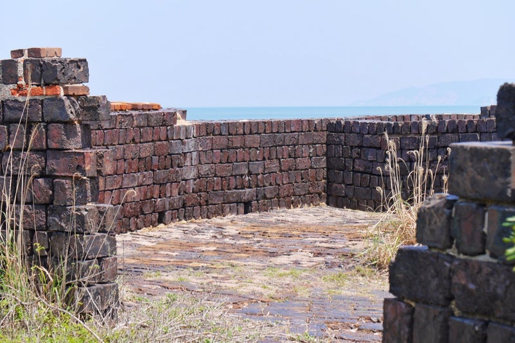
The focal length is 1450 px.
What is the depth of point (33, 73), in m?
11.391
